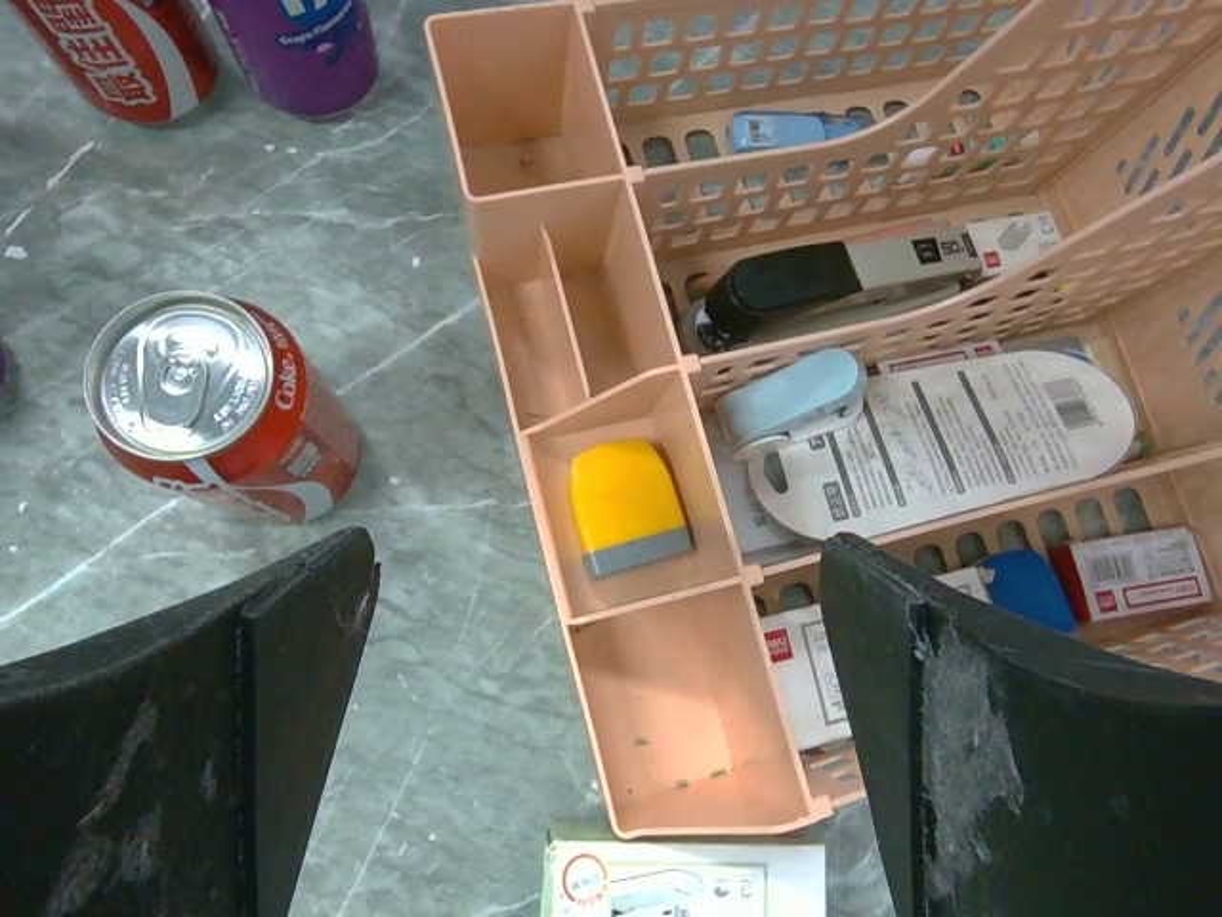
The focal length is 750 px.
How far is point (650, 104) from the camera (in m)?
0.38
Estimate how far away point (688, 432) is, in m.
0.29
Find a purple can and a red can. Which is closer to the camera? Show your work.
Purple can: at (308, 52), depth ≈ 32.7 cm
Red can: at (205, 400), depth ≈ 22.5 cm
Compare the depths: 22.5 < 32.7
Closer to the camera: red can
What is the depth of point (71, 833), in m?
0.07
